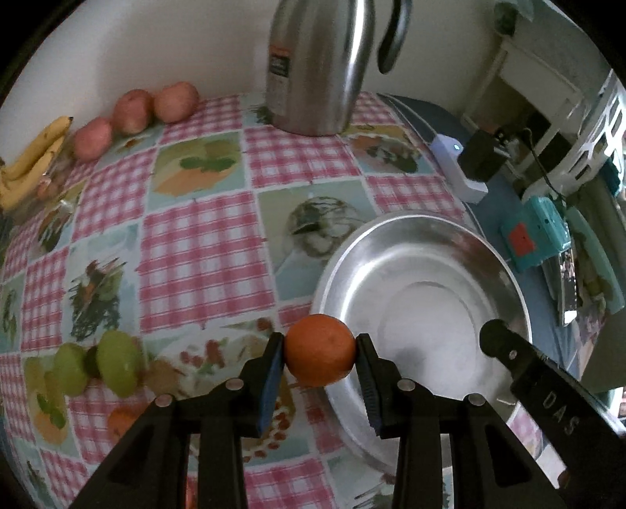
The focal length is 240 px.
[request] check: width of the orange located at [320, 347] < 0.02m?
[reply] nope
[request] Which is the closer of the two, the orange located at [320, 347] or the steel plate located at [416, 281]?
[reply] the orange
